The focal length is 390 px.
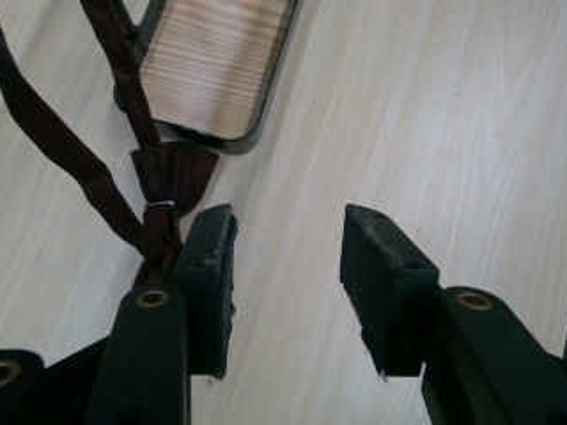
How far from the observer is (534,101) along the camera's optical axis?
28.1cm

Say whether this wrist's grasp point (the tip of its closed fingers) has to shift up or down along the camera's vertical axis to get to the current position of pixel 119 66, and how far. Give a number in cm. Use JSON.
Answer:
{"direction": "up", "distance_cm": 8.2}

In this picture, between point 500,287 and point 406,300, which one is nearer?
point 406,300

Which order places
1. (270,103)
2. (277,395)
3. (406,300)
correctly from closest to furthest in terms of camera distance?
(406,300), (277,395), (270,103)

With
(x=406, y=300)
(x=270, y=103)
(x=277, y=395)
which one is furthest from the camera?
(x=270, y=103)

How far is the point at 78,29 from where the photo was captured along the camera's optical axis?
0.925 feet

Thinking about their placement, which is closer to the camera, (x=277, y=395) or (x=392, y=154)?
(x=277, y=395)

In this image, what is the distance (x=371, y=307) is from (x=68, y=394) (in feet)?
0.200

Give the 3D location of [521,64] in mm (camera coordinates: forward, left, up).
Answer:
(286, -170, 106)

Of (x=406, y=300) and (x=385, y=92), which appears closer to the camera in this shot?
(x=406, y=300)

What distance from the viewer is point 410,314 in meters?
0.077

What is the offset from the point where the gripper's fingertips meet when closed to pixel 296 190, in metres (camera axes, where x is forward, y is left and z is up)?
(0.151, -0.007, 0.023)

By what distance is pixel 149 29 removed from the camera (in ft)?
0.882

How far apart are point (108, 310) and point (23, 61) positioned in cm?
20.0

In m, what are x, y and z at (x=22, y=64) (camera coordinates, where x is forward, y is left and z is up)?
(0.276, 0.198, 0.112)

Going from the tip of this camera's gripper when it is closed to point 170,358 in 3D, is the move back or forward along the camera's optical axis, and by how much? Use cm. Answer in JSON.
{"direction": "back", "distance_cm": 5.9}

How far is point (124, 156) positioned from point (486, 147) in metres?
0.252

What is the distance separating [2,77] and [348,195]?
205 millimetres

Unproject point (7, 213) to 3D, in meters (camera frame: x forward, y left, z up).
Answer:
(0.255, 0.194, -0.001)

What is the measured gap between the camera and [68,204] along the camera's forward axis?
0.845 ft

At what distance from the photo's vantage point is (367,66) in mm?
283

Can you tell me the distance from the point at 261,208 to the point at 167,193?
0.208 feet

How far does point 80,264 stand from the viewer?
0.822ft

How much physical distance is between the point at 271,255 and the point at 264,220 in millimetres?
24

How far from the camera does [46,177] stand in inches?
10.26

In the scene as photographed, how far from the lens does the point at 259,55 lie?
272mm

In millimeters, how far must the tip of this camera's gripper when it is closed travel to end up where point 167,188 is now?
144
